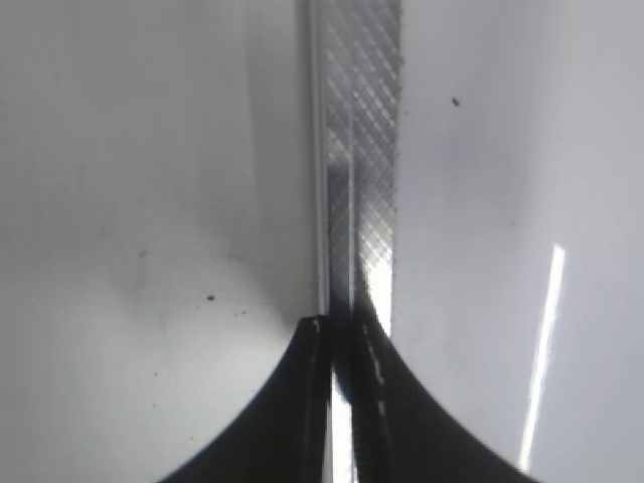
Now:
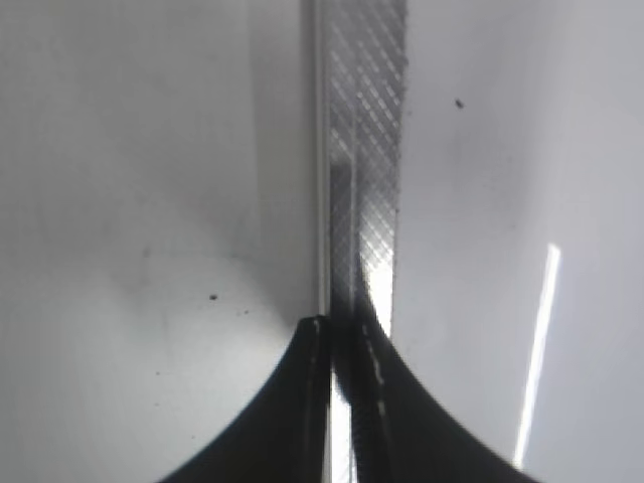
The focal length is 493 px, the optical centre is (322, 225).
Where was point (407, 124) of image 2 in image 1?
[403, 123]
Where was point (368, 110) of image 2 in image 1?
[365, 109]
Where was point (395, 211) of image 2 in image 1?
[394, 210]
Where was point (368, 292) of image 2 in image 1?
[368, 291]
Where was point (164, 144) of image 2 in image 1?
[161, 145]
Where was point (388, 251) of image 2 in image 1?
[387, 250]
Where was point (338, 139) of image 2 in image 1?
[335, 139]
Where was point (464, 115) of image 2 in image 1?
[461, 113]
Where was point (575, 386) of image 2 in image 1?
[578, 386]
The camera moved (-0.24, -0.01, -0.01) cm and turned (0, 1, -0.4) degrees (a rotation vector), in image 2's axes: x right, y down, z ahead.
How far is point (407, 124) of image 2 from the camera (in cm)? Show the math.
Match in image 1: (403, 123)
Lens distortion: small
Without the rotation = (403, 123) rotated by (0, -1, 0.4) degrees = (395, 124)
Shift in x = 395 − 407 = -12 px
Pixels from centre = 395 − 322 = 73 px
Depth = (focal length × move right − pixels from centre × move ahead) / shift = (493 × (-0.24) − 73 × (-0.01)) / (-12) = (-118.32 − (-0.73)) / (-12) = -117.59 / (-12) = 9.8 cm
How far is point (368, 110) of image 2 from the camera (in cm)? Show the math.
Match in image 1: (365, 109)
Lens distortion: small
Without the rotation = (365, 109) rotated by (0, -1, 0.4) degrees = (357, 109)
Shift in x = 357 − 368 = -11 px
Pixels from centre = 357 − 322 = 35 px
Depth = (focal length × move right − pixels from centre × move ahead) / shift = (493 × (-0.24) − 35 × (-0.01)) / (-11) = (-118.32 − (-0.35)) / (-11) = -117.97 / (-11) = 10.7 cm
